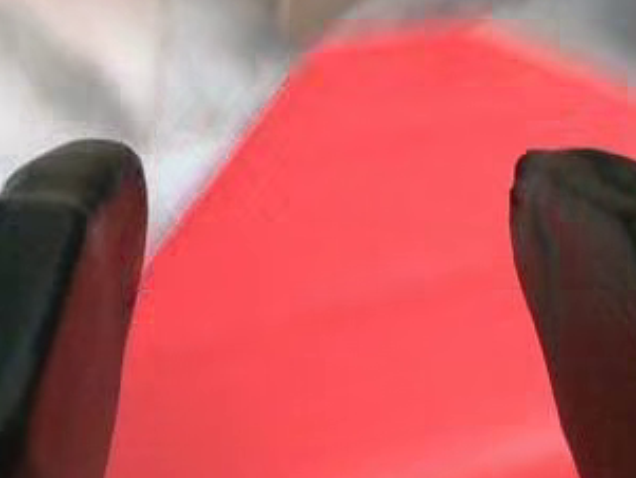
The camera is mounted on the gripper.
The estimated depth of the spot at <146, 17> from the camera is 84.9 centimetres.
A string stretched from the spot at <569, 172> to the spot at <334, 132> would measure 14.1 centimetres.
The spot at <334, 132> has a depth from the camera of 22.8 centimetres.
